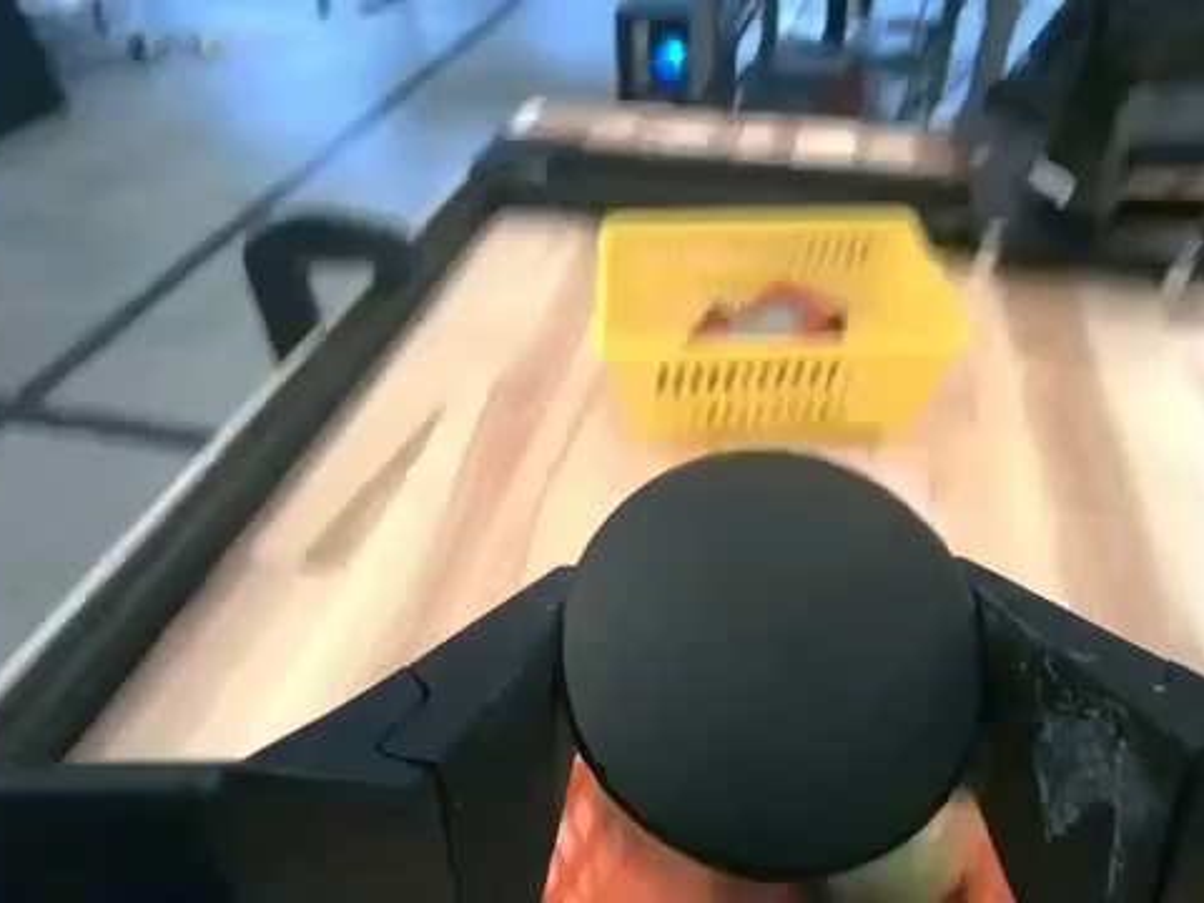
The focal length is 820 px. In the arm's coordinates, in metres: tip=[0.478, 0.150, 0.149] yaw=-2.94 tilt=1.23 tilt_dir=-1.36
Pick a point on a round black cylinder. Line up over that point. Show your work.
Round black cylinder: at (768, 658)
Spot straight below the gripper: (767, 601)
Error right in the picture ≈ -0.002 m
Error up in the picture ≈ -0.020 m
Picture right, in the arm's axes = (cos(yaw), sin(yaw)) = (cos(-2.94), sin(-2.94)) = (-0.980, -0.200)
Picture up, in the arm's axes = (-sin(yaw), cos(yaw)) = (0.200, -0.980)
Move = error right × picture right + error up × picture up = -0.002 × (-0.980, -0.200) + (-0.020) × (0.200, -0.980) = (-0.002, 0.020) m
New position = tip + move = (0.478, 0.150) + (-0.002, 0.020) = (0.476, 0.170) m
Distance to move = √((-0.002)² + 0.020²) = 0.02010 m
Lined up to begin with (within 0.02 m)? 0.02010 ≥ 0.02, so no
